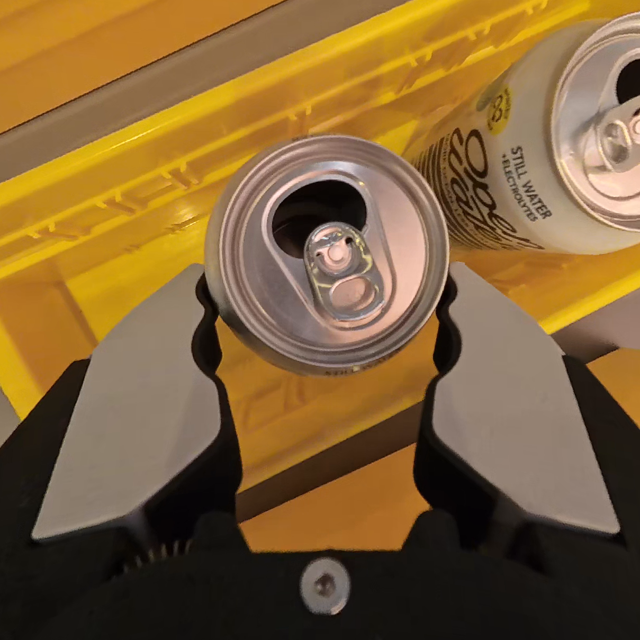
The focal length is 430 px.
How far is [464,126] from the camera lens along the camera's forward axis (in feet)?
0.441

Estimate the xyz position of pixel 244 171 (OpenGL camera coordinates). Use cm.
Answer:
(-1.9, 3.7, -10.3)

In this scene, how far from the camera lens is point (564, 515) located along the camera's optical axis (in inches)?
2.46

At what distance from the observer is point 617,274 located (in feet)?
0.451

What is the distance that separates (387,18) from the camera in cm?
11.4

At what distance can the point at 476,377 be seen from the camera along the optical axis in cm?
8.5

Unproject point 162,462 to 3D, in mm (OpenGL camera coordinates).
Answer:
(-25, -22, -71)

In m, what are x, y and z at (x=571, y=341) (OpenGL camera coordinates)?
(0.146, -0.011, -0.245)

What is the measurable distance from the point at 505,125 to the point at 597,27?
2.9 cm

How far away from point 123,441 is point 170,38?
0.190m

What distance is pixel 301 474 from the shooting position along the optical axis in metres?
0.243

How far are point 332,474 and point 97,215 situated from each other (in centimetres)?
17.6

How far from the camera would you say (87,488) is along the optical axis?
2.67 inches

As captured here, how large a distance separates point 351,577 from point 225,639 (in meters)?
0.015

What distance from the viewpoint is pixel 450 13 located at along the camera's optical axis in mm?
122

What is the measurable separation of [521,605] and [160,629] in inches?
1.59

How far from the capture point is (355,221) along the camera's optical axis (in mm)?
106
